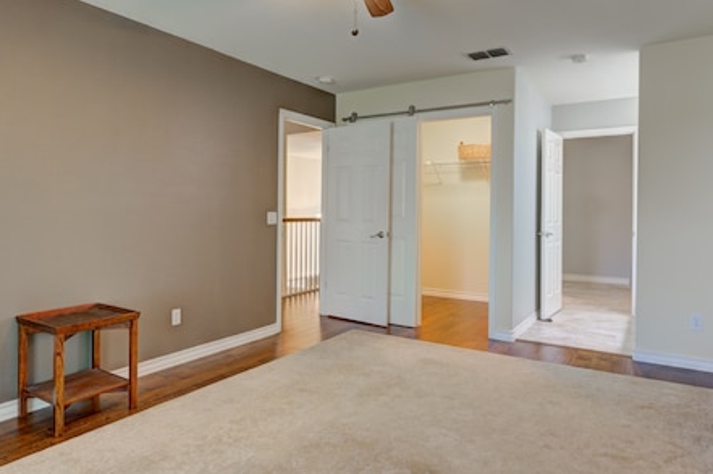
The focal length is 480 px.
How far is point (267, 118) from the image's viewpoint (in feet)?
14.9

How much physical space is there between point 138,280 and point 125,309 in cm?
39

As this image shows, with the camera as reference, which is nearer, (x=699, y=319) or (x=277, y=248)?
(x=699, y=319)

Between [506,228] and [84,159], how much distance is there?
3492mm

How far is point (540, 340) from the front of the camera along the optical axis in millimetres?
4549

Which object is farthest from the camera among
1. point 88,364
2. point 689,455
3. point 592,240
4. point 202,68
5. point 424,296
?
point 592,240

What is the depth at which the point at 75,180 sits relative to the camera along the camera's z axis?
122 inches

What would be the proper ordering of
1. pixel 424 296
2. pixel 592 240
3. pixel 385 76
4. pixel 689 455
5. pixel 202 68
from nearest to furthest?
pixel 689 455, pixel 202 68, pixel 385 76, pixel 424 296, pixel 592 240

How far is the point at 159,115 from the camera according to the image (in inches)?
142

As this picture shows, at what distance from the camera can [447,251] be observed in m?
6.86

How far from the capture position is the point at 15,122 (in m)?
2.80

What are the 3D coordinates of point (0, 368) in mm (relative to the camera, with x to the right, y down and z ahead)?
(-2049, 749, 2821)

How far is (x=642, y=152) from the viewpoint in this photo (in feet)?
12.5

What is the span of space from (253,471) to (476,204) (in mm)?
5132

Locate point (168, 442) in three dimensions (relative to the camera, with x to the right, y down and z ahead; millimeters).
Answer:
(-959, 1046, 2522)

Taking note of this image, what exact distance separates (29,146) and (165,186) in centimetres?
96

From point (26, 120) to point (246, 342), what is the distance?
247cm

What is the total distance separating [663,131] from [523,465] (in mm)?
2872

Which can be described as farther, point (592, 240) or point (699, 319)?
point (592, 240)

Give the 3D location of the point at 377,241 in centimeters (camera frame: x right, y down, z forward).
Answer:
(23, 4, 509)

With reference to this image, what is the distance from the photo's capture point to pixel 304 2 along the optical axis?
9.87 feet

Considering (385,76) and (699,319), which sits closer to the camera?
(699,319)

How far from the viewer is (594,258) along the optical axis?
27.0ft
